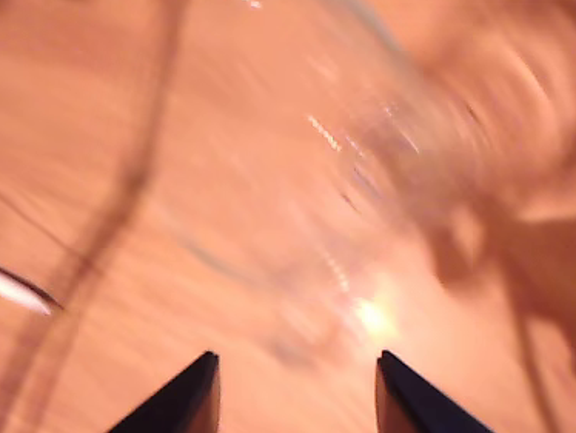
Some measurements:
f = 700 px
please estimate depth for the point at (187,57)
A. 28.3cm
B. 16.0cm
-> A
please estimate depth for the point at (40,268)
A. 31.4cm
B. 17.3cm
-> A
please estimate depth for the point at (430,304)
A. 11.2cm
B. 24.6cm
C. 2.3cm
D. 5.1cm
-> B
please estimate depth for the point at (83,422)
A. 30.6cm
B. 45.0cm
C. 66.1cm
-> A
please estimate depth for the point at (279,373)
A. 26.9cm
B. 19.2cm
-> A
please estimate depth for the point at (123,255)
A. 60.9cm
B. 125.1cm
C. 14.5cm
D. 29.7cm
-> D
